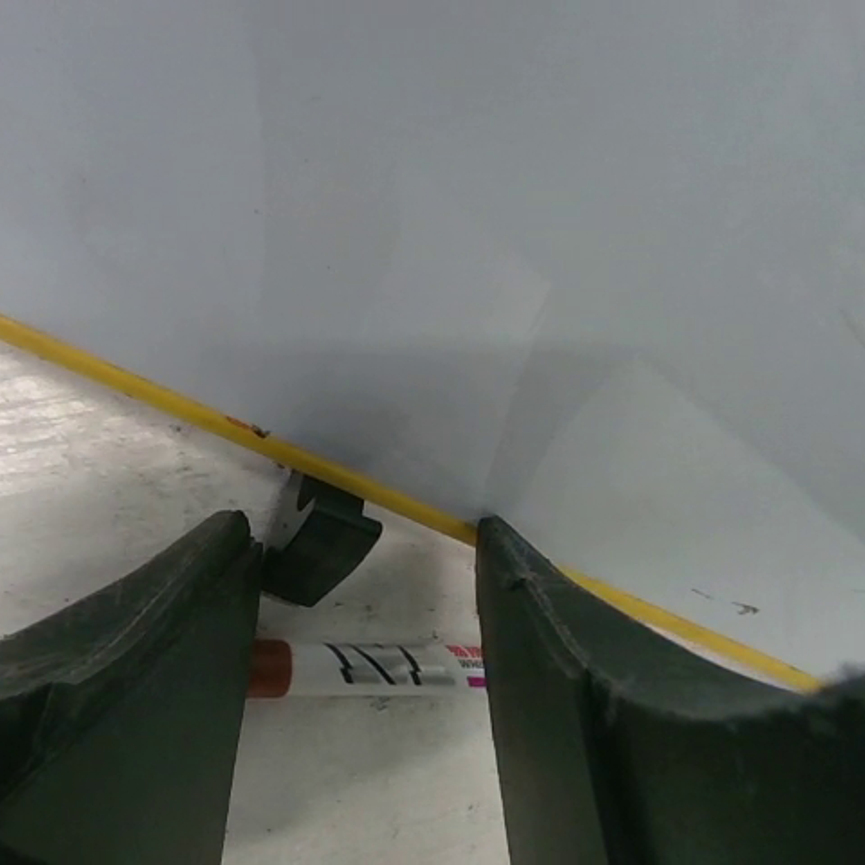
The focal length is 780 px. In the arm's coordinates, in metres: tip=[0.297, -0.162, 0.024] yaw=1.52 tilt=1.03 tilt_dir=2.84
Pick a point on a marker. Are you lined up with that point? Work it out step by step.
Marker: at (294, 667)
Where the gripper would land, going straight down: (361, 530)
Offset right in the picture: about -0.009 m
Offset up in the picture: about -0.027 m
Picture right, in the arm's axes = (cos(yaw), sin(yaw)) = (cos(1.52), sin(1.52)) = (0.051, 0.999)
Picture up, in the arm's axes = (-sin(yaw), cos(yaw)) = (-0.999, 0.051)
Move = offset right * picture right + offset up * picture up = -0.009 * (0.051, 0.999) + (-0.027) * (-0.999, 0.051) = (0.027, -0.010) m
New position = tip + move = (0.297, -0.162) + (0.027, -0.010) = (0.324, -0.172) m
Distance to move = sqrt(0.027^2 + (-0.010)^2) = 0.029 m
Lined up (within 0.02 m)? 0.029 >= 0.02, so no
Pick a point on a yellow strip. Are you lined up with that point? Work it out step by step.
Yellow strip: at (40, 343)
Where the gripper would land, going straight down: (361, 530)
Offset right in the picture: about -0.059 m
Offset up in the picture: about 0.033 m
Picture right, in the arm's axes = (cos(yaw), sin(yaw)) = (cos(1.52), sin(1.52)) = (0.051, 0.999)
Picture up, in the arm's axes = (-sin(yaw), cos(yaw)) = (-0.999, 0.051)
Move = offset right * picture right + offset up * picture up = -0.059 * (0.051, 0.999) + 0.033 * (-0.999, 0.051) = (-0.036, -0.057) m
New position = tip + move = (0.297, -0.162) + (-0.036, -0.057) = (0.261, -0.219) m
Distance to move = sqrt((-0.036)^2 + (-0.057)^2) = 0.067 m
Lined up (within 0.02 m)? 0.067 >= 0.02, so no
